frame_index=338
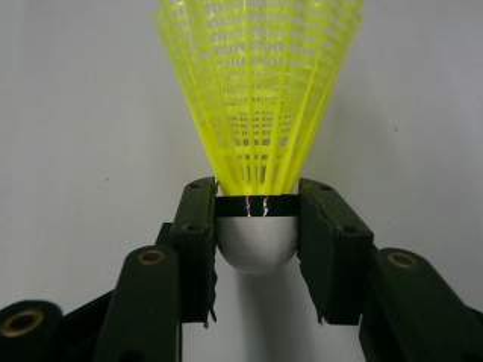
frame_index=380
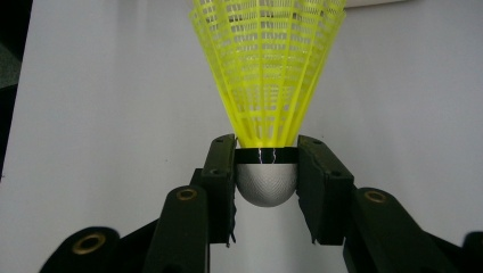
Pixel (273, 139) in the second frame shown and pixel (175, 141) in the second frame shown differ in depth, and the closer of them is pixel (273, 139) in the second frame shown.
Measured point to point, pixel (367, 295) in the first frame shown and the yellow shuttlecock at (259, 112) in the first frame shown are 1.8 inches apart.
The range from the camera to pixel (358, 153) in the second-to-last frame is 5.6 inches.
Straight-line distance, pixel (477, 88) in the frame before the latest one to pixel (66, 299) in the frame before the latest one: 7.7 inches.
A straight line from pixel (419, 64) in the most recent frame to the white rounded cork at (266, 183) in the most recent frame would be 8.8 inches long.
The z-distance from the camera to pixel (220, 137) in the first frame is 3.0 inches.
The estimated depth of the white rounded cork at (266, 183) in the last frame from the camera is 3.2 inches.
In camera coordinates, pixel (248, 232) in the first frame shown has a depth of 3.1 inches.
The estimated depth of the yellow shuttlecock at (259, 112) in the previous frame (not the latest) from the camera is 2.9 inches.
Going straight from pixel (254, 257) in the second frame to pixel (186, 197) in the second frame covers 5.0 inches.
